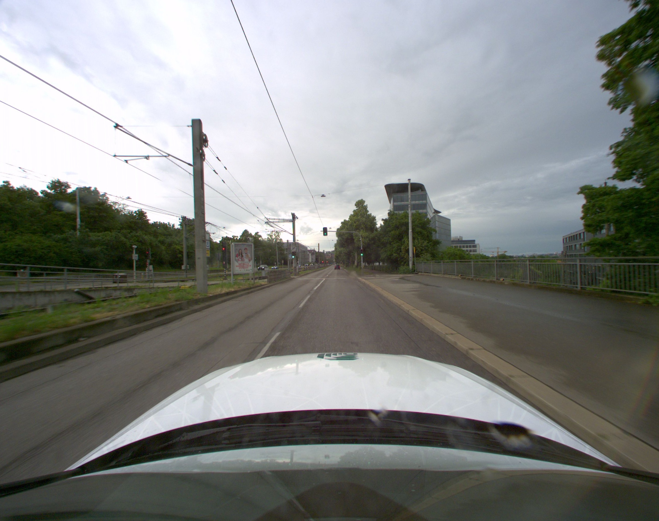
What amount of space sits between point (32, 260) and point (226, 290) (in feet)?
92.1

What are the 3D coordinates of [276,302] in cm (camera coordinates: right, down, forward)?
(-225, 168, 965)

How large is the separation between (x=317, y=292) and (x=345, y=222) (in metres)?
29.4

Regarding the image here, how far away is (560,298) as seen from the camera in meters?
8.28

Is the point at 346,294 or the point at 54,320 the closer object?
the point at 54,320

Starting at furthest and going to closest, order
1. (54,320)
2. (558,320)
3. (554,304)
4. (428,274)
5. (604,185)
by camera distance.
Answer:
(428,274), (604,185), (554,304), (558,320), (54,320)

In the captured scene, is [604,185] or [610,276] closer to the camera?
[610,276]

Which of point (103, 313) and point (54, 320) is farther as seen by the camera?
point (103, 313)

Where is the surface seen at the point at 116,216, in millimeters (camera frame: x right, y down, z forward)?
(-36505, -7109, 41391)

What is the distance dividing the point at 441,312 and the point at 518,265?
343 inches

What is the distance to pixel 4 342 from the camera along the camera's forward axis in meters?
3.86

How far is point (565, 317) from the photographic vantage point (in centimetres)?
595

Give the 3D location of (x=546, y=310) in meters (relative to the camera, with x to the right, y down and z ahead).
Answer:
(5.77, 1.38, 6.70)

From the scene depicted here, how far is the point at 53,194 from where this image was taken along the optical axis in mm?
43250

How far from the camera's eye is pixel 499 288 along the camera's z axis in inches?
457

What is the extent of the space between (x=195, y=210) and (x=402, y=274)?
21610mm

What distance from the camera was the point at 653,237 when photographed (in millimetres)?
8485

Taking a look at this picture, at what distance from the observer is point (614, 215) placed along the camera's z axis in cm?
776

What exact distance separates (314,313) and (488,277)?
49.6ft

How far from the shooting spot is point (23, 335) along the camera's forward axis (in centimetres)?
416

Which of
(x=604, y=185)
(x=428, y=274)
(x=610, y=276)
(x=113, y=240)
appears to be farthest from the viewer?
(x=113, y=240)

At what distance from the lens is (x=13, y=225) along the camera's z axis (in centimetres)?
3384

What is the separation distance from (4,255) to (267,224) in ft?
81.2
